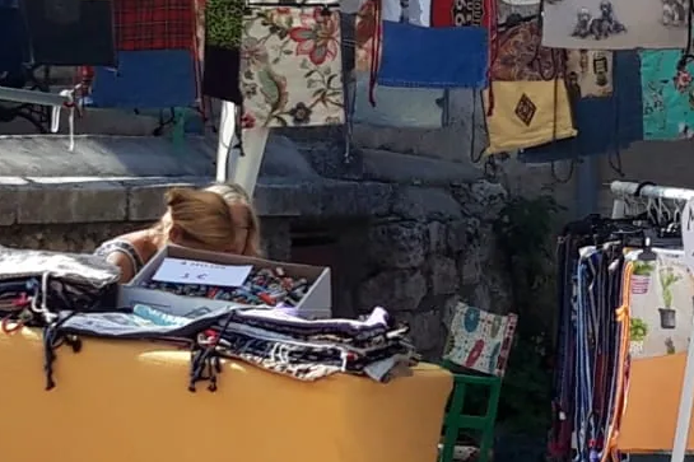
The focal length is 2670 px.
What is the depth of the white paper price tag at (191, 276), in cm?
732.8
